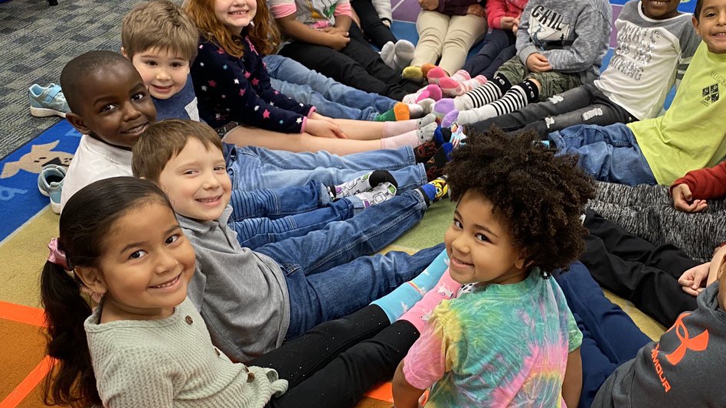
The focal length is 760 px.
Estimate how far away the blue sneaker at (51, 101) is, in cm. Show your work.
Edge pixels: (29, 103), (67, 104)
True span across the view ≈ 16.4 cm
Span in the image = √((67 - 29)² + (104 - 103)²) = 38 px
Depth = focal length · true span / span in the image = 760 · 16.4 / 38 = 328.0 cm
